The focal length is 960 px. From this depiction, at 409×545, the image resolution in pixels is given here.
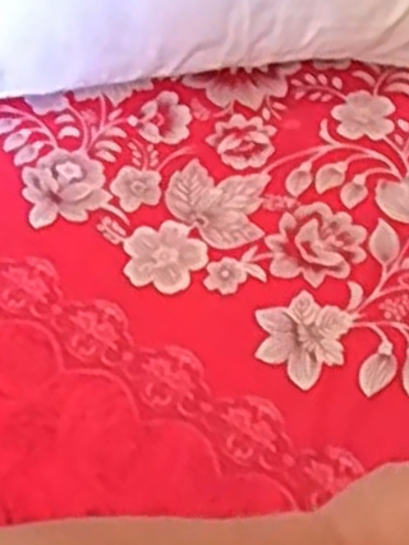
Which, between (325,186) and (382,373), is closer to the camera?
(382,373)

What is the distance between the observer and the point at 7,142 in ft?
2.908

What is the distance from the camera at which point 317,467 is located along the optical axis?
0.723m

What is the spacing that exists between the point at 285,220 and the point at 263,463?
0.219 m

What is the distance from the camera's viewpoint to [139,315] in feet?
2.599

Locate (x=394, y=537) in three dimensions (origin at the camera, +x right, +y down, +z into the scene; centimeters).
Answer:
(10.3, 14.2, 53.5)

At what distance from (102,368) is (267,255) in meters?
0.167

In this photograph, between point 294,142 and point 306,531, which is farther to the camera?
point 294,142

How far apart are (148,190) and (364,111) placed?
0.733ft

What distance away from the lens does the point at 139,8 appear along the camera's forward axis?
84.6cm

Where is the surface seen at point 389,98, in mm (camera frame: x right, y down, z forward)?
(178, -167, 913)

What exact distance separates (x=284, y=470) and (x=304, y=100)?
36.5 cm

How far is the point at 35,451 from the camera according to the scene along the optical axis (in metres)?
0.718

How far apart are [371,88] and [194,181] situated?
20.4 centimetres

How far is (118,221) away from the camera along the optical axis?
842 mm

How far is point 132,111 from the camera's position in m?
0.903

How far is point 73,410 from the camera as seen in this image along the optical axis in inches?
29.02

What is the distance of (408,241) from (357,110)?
15.3 centimetres

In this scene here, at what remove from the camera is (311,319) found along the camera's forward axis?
0.788m

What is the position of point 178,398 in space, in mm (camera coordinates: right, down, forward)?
(-19, 94, 749)

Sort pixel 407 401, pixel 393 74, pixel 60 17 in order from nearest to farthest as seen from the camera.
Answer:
pixel 407 401 → pixel 60 17 → pixel 393 74

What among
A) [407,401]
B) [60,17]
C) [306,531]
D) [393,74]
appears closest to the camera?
[306,531]

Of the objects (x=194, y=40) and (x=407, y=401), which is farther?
(x=194, y=40)
